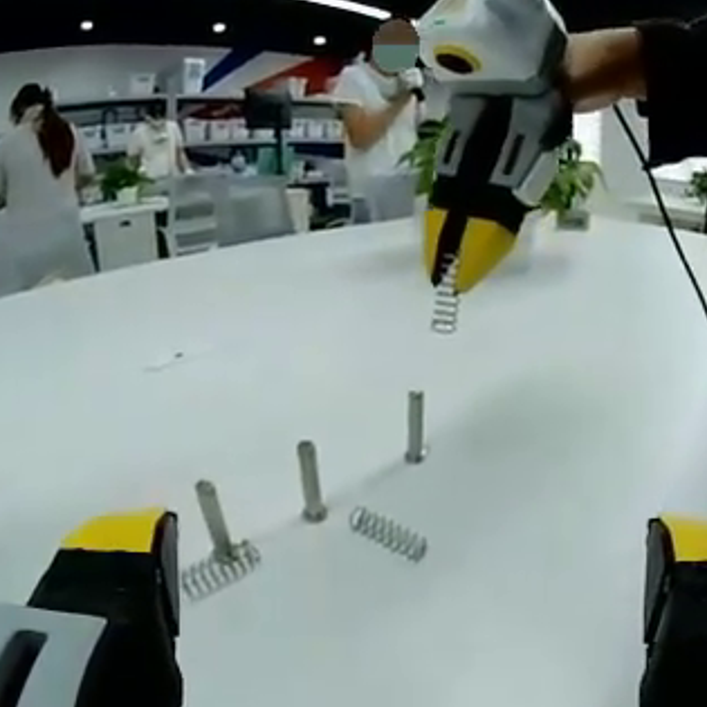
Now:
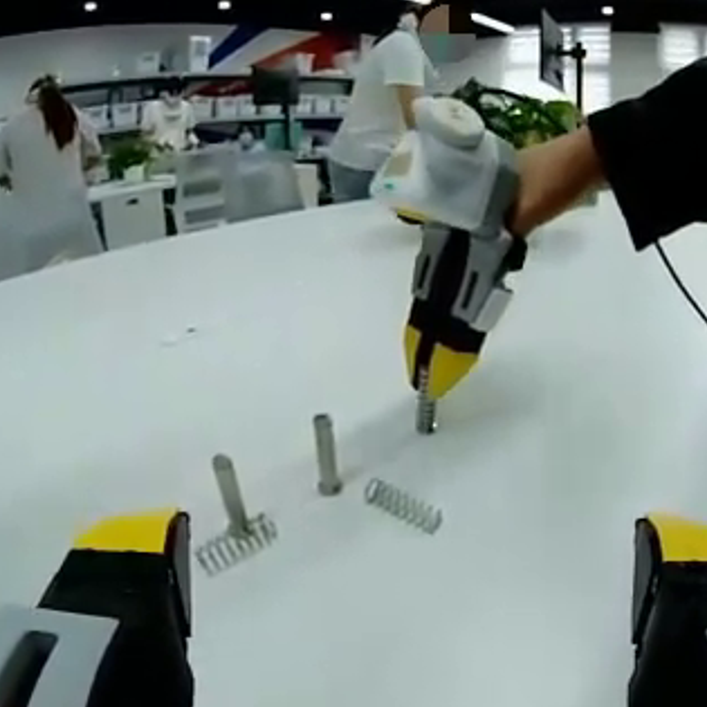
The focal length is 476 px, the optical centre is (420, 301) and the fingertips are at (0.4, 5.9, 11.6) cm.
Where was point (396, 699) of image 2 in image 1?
out of view
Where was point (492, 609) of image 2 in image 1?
[480, 637]
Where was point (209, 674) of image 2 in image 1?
[196, 688]
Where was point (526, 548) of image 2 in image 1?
[515, 576]
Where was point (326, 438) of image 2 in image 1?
[310, 465]
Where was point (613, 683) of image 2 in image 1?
[616, 699]
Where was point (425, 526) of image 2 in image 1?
[410, 554]
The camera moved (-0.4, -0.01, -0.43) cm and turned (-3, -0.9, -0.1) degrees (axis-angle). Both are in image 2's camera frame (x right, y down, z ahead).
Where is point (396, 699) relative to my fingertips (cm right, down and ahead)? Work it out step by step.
Match in image 1: out of view, so can't triangulate
Estimated depth ~ 16.0 cm
Right of the camera ~ -1.1 cm
Down from the camera ~ 18.1 cm
From the fingertips = (right, down, depth) - fingertips = (-1.1, 18.1, 16.0) - (0.4, 5.9, 11.6) = (-1.5, 12.2, 4.4) cm
Would the fingertips close on that exact spot? no
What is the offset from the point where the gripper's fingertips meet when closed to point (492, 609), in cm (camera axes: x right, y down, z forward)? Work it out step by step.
Match in image 1: (480, 637)
Lens distortion: too large to triangulate
Estimated depth ~ 21.1 cm
Right of the camera ~ 3.8 cm
Down from the camera ~ 16.2 cm
From the fingertips = (right, down, depth) - fingertips = (3.8, 16.2, 21.1) - (0.4, 5.9, 11.6) = (3.4, 10.3, 9.5) cm
Would the fingertips close on that exact spot? no
